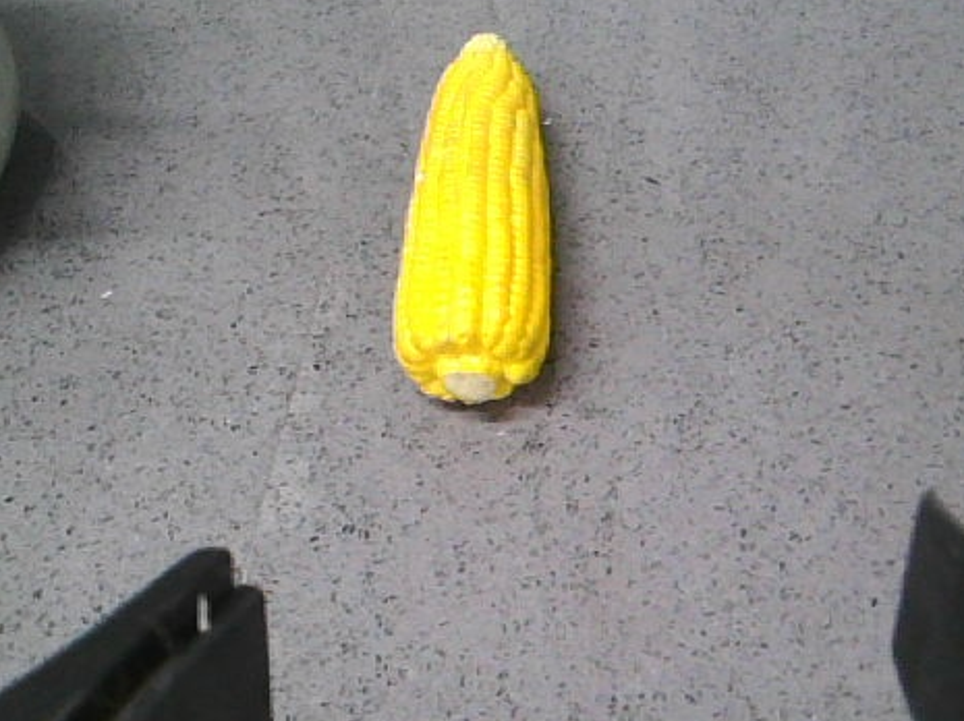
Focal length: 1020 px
What is the distance between the camera and the yellow corn?

32.7 cm

Please check if the fingers are aligned to the yellow corn within 5 cm. (Y/N)

Y

